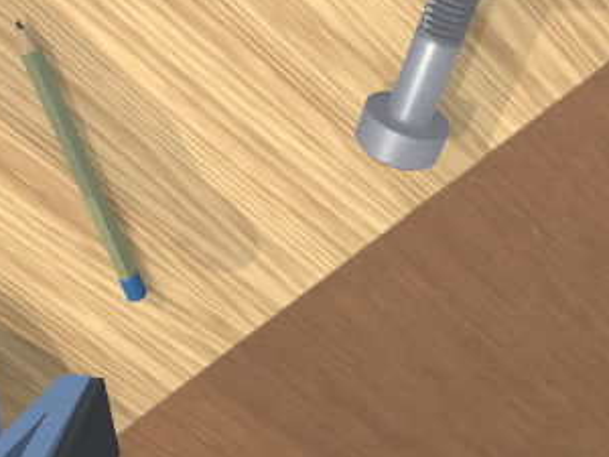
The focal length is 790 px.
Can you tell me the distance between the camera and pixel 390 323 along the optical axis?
1.395m

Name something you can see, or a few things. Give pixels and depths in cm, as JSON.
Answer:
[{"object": "bolt", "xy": [435, 43], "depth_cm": 23.9}, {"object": "pencil", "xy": [80, 163], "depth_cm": 30.4}]

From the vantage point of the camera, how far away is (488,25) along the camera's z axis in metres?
0.256

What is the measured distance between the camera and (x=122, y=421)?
15.65 inches

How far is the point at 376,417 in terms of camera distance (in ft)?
5.039

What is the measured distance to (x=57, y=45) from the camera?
0.934ft

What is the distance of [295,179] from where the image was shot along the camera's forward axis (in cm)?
30.4

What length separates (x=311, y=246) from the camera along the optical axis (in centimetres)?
32.1
